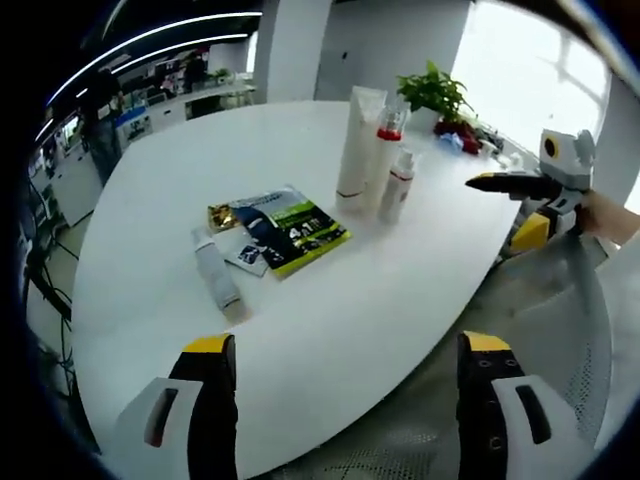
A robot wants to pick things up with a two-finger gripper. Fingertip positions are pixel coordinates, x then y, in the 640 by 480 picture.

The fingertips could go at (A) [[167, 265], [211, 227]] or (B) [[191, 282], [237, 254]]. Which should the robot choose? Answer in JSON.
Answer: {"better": "B", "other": "slips"}

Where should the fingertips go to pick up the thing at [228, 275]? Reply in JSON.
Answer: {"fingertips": [[197, 278], [232, 259]]}

